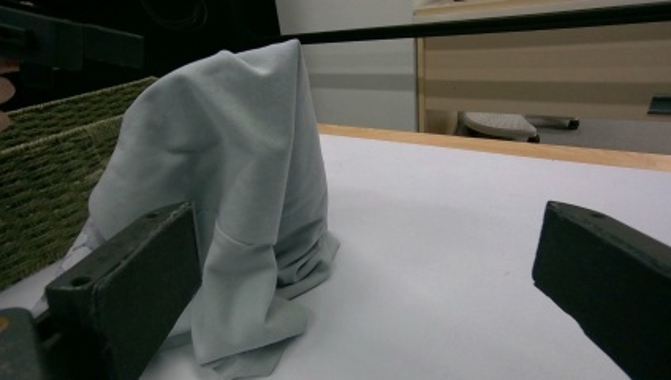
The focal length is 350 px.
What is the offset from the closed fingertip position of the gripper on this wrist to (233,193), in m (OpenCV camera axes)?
(-0.073, -0.004, 0.104)

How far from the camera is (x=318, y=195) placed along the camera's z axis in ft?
0.93

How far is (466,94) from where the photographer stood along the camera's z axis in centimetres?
145.6

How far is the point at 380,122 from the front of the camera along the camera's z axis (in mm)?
1708

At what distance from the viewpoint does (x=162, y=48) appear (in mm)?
1412

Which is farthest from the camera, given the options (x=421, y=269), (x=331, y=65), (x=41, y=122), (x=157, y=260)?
(x=331, y=65)

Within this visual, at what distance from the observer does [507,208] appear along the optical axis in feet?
1.11

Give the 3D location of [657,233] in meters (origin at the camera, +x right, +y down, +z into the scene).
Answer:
(0.264, 0.036, 0.280)

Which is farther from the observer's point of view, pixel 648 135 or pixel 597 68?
pixel 648 135

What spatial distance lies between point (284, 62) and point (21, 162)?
295 mm

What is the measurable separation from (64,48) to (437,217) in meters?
0.34

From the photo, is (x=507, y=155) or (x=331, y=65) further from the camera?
(x=331, y=65)

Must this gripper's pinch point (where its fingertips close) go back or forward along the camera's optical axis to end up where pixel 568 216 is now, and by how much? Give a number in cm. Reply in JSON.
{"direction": "back", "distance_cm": 3.7}

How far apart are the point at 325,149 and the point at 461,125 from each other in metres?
1.68

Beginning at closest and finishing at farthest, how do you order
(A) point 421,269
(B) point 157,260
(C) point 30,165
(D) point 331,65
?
(B) point 157,260, (A) point 421,269, (C) point 30,165, (D) point 331,65

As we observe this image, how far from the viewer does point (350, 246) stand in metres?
0.32

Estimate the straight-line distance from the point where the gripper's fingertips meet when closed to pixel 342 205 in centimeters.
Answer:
27.3

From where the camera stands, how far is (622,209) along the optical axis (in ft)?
1.03

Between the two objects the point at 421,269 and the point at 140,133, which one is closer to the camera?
the point at 140,133

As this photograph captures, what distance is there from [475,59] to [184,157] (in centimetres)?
141.4

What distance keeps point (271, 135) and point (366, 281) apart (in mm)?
141

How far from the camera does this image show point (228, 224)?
0.713 feet

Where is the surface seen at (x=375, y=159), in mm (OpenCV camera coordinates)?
(57, -42, 480)

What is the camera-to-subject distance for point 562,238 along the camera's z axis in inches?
3.03

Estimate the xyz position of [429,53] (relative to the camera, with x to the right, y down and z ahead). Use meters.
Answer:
(0.402, -0.580, 1.455)

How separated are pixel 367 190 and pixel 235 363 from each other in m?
0.24

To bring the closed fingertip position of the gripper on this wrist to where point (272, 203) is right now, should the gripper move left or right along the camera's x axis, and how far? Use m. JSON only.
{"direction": "left", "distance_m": 0.049}
